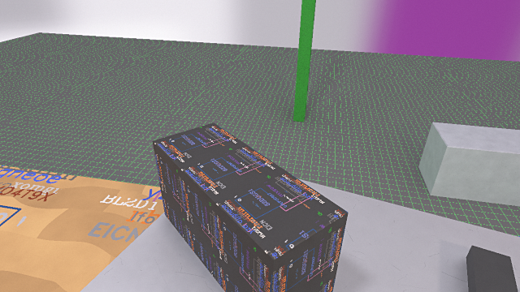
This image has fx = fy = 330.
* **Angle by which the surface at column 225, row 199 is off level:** 0°
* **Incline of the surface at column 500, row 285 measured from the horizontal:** 0°
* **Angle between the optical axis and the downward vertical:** 60°
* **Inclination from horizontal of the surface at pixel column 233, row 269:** 90°
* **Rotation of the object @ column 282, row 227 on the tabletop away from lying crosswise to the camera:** 52°
